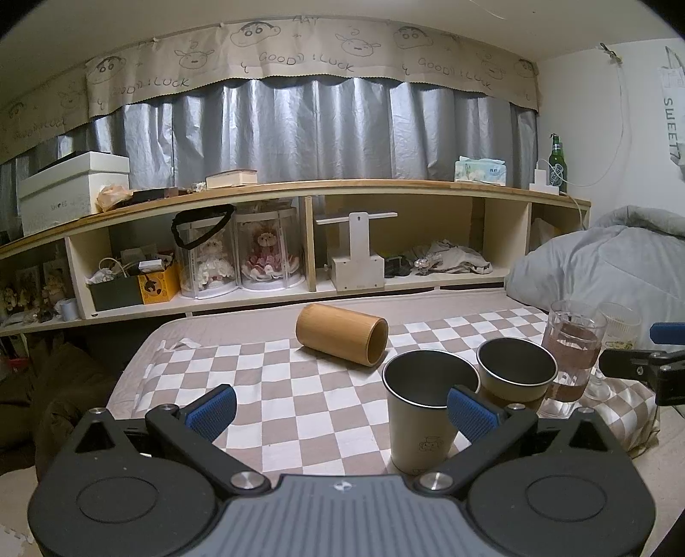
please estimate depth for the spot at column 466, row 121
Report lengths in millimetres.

1018 millimetres, roughly.

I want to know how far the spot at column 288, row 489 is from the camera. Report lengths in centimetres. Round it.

The spot at column 288, row 489 sits about 6 centimetres away.

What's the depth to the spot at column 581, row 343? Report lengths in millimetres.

272 millimetres from the camera.

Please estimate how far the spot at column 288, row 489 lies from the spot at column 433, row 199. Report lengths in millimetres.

About 1132 millimetres.

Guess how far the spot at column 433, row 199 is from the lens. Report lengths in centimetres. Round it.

105 centimetres, roughly.

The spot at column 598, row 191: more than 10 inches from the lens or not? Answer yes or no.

yes

